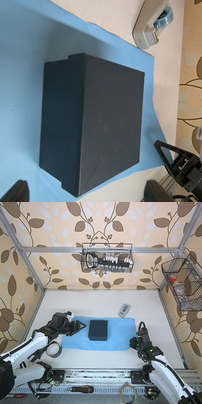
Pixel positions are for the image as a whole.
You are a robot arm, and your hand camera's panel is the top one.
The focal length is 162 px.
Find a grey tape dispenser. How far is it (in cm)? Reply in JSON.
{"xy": [153, 23], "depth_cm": 36.1}
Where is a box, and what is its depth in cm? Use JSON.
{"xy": [92, 123], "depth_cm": 16.5}
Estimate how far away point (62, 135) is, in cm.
17.3
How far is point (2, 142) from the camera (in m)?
0.173
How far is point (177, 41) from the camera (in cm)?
61.5
